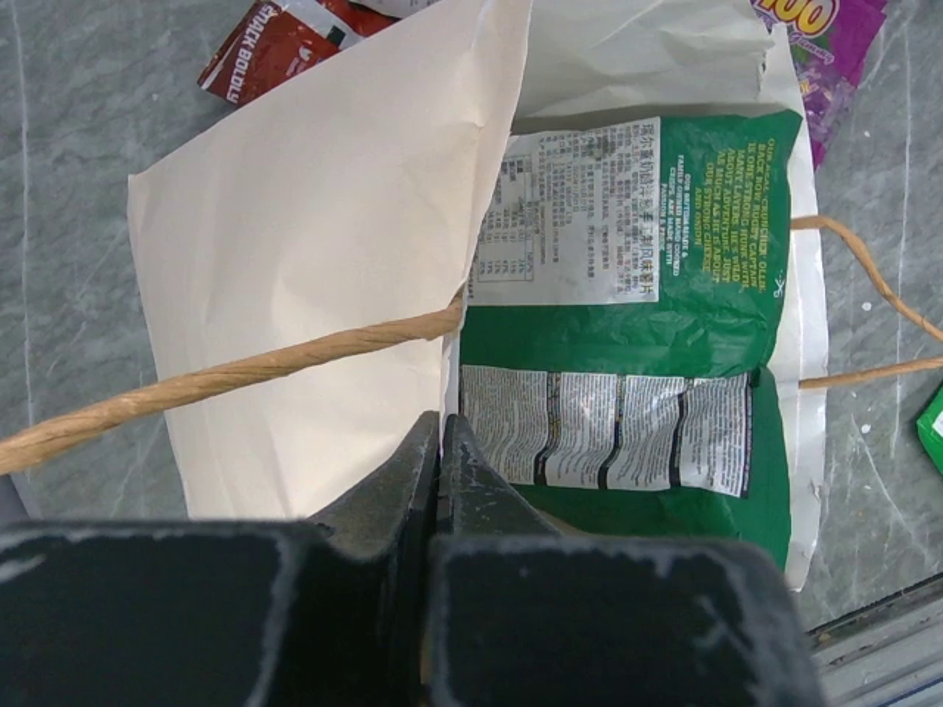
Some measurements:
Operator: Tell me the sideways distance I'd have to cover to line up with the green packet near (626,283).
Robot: Right 2.6 in
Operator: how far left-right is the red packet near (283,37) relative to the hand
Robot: Left 4.9 in
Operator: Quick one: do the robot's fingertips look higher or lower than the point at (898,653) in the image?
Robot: Higher
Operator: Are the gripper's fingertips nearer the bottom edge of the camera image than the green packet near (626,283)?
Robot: Yes
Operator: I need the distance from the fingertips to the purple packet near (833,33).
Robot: 15.7 in
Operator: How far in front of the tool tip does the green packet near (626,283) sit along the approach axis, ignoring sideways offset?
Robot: 4.1 in
